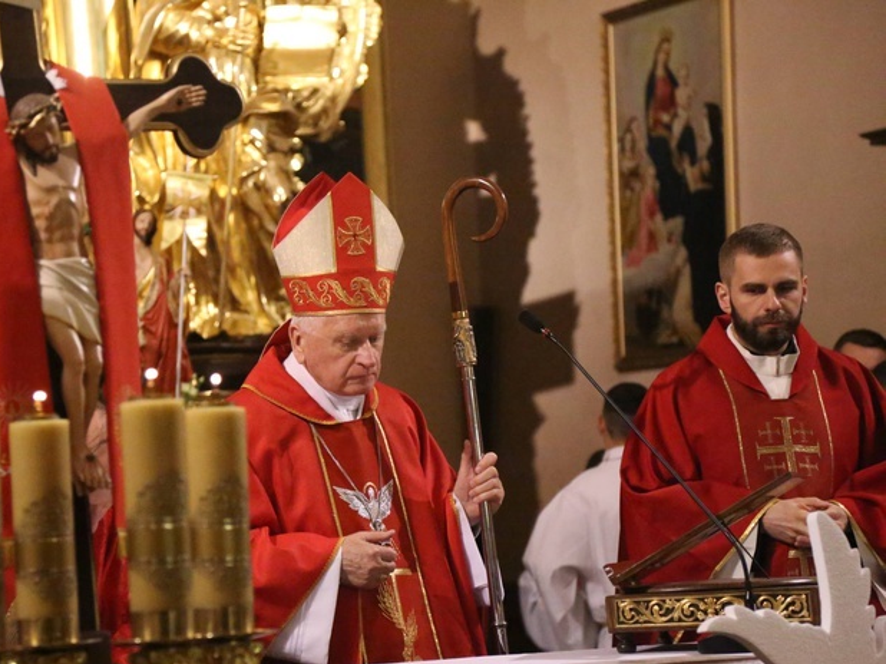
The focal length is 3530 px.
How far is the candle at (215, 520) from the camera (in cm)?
409.4
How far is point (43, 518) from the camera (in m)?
4.11
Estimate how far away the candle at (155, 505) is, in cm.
402.0
